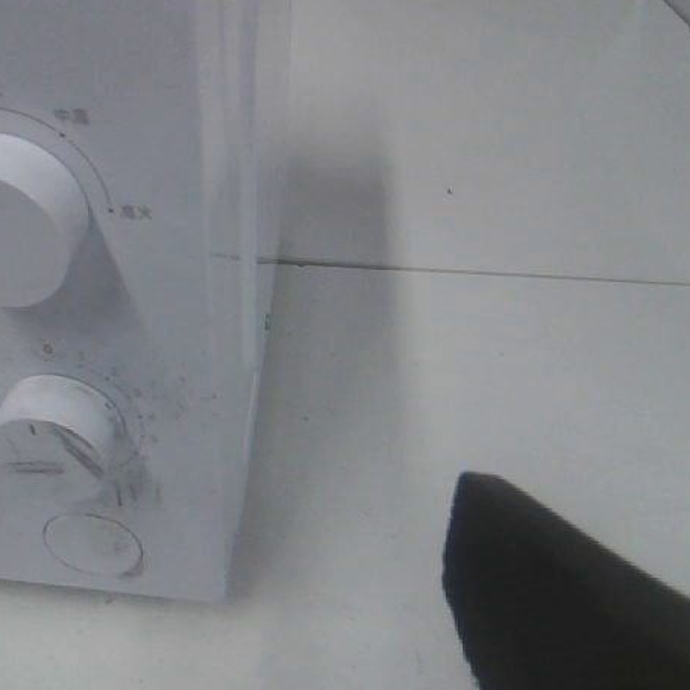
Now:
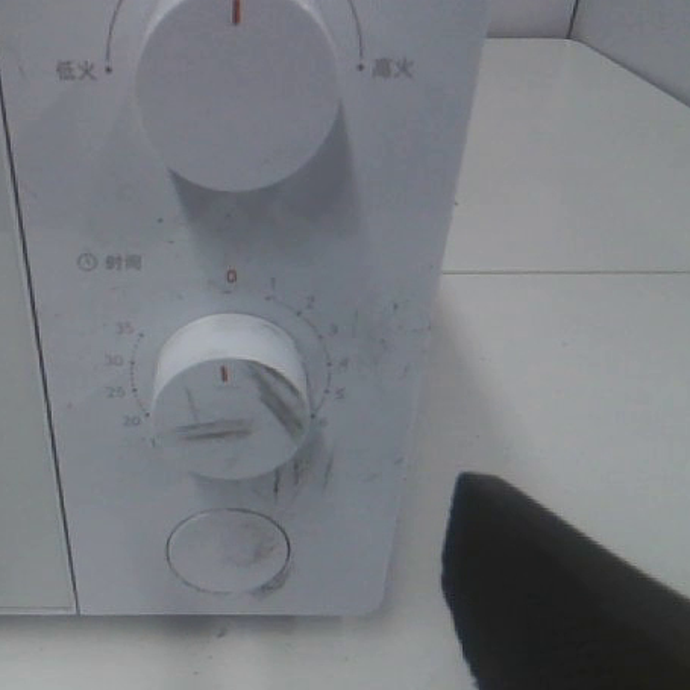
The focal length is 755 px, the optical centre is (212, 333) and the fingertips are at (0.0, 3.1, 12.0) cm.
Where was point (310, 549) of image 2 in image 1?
[157, 549]
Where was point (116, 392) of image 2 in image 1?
out of view
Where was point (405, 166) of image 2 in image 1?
[164, 281]
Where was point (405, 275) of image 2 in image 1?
[185, 357]
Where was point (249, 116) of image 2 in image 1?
[1, 258]
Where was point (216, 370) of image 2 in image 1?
[26, 426]
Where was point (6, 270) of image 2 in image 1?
out of view
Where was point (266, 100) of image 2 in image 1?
[11, 249]
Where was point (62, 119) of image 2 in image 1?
out of view
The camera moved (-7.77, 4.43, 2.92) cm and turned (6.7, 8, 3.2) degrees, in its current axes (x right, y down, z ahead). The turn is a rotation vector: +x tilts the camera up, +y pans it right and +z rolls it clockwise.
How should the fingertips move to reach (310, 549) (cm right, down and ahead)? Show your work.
Match in image 1: (157, 549)
Lens distortion: small
Without the rotation = (157, 549) rotated by (-6.7, -8, -3.2) degrees = (60, 660)
Disparity in x = 60 - 310 = -250 px
Pixels from centre = 60 - 212 = -152 px
Depth = (focal length * move right - pixels from centre * move ahead) / disparity = (755 * (-7.77) - (-152) * 2.92) / (-250) = (-5866.35 - (-443.84)) / (-250) = -5422.51 / (-250) = 21.7 cm
Right of the camera = (x - centre x) * depth / focal length = (310 - 212) * 21.7 / 755 = 2.8 cm
Down from the camera = (y - centre y) * depth / focal length = (549 - 333) * 21.7 / 755 = 6.2 cm
From the fingertips = (right, down, depth) - fingertips = (2.8, 6.2, 21.7) - (0.0, 3.1, 12.0) = (2.8, 3.1, 9.7) cm
Between the fingers? no
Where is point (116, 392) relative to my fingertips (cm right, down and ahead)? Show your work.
Match in image 1: out of view, so can't triangulate
Depth by eye: about 18.8 cm
Right of the camera = (x - centre x) * depth / focal length = (116 - 212) * 18.8 / 755 = -2.4 cm
Down from the camera = (y - centre y) * depth / focal length = (392 - 333) * 18.8 / 755 = 1.5 cm
From the fingertips = (right, down, depth) - fingertips = (-2.4, 1.5, 18.8) - (0.0, 3.1, 12.0) = (-2.4, -1.6, 6.8) cm
Between the fingers? no
